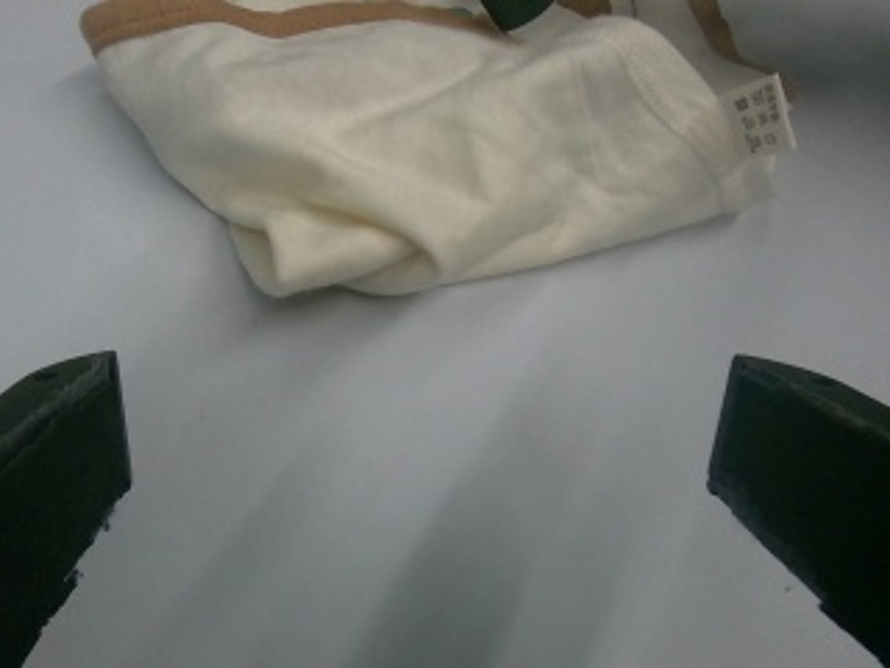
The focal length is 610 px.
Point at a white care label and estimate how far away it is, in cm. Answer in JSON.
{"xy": [755, 104], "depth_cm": 16.9}
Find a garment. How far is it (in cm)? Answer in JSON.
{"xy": [418, 151], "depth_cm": 15.2}
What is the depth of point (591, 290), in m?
0.174
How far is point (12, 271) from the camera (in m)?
0.156
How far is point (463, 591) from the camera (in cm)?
12.9
